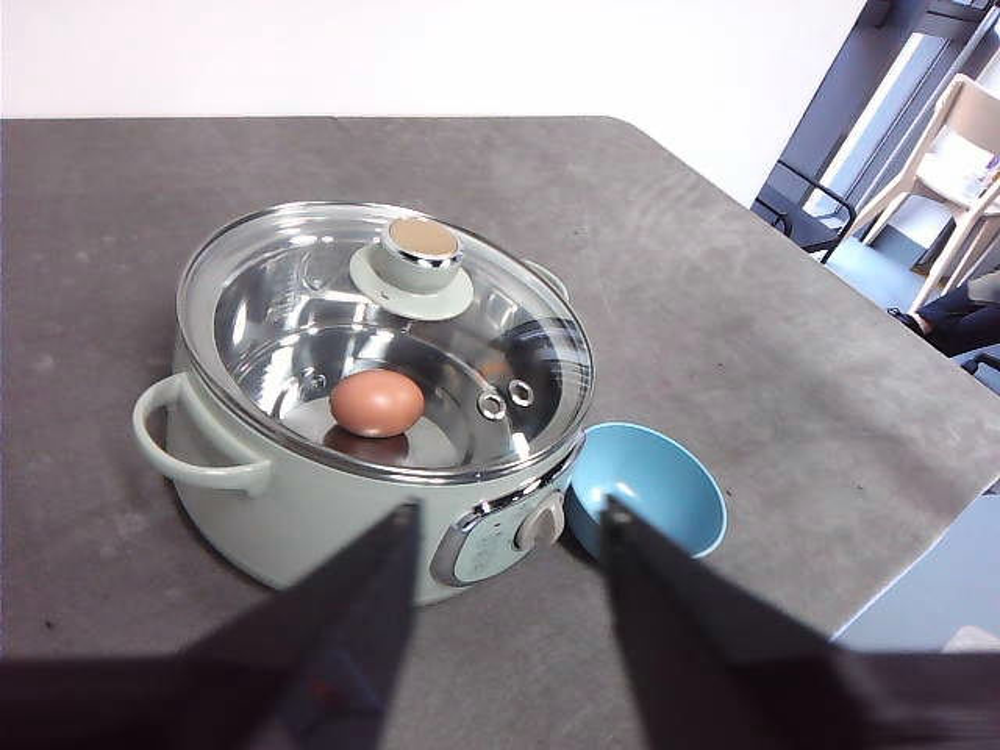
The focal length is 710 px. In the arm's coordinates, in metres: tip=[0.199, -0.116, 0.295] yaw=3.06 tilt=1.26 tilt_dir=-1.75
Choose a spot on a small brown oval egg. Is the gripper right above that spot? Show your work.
Small brown oval egg: pixel (377, 400)
Spot straight below the gripper: below the image
Offset right in the image ≈ -0.027 m
Offset up in the image ≈ 0.259 m
Image right, in the arm's axes = (cos(yaw), sin(yaw)) = (cos(3.06), sin(3.06)) = (-0.997, 0.082)
Image up, in the arm's axes = (-sin(yaw), cos(yaw)) = (-0.082, -0.997)
Move = offset right * image right + offset up * image up = -0.027 * (-0.997, 0.082) + 0.259 * (-0.082, -0.997) = (0.006, -0.260) m
Goal = tip + move = (0.199, -0.116) + (0.006, -0.260) = (0.205, -0.376) m
Length of the move = sqrt(0.006^2 + (-0.260)^2) = 0.260 m
Lined up (within 0.02 m)? 0.260 >= 0.02, so no
